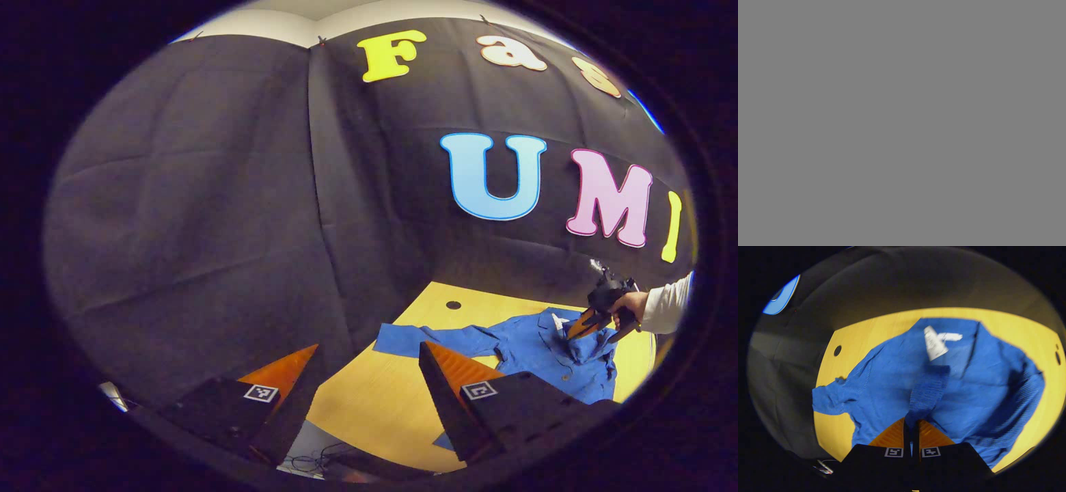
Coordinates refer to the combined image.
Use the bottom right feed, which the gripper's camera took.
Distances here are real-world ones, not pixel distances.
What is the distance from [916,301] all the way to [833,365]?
0.411 meters

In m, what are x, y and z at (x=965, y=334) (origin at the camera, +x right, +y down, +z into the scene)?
(0.142, -0.088, 0.205)

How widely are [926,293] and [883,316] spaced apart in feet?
0.618

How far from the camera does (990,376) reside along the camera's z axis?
16.4 cm

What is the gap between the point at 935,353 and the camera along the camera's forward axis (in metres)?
0.231

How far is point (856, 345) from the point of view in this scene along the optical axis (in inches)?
14.20

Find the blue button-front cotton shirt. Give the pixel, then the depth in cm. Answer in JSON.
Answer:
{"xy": [896, 382], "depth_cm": 25.1}

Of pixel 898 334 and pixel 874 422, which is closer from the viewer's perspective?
pixel 874 422

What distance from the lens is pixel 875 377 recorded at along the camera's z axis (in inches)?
11.11

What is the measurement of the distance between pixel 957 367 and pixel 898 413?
166 millimetres

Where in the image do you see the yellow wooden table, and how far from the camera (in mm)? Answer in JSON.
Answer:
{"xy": [845, 334], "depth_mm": 420}

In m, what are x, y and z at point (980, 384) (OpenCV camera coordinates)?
(0.152, 0.032, 0.169)

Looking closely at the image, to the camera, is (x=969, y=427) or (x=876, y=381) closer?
(x=969, y=427)

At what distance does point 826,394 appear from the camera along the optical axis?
0.372 m

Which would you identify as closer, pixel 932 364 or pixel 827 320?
pixel 932 364

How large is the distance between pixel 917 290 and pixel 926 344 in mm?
162

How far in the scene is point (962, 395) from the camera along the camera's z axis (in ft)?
0.578

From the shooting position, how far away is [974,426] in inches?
5.68

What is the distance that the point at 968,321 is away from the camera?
0.202 metres
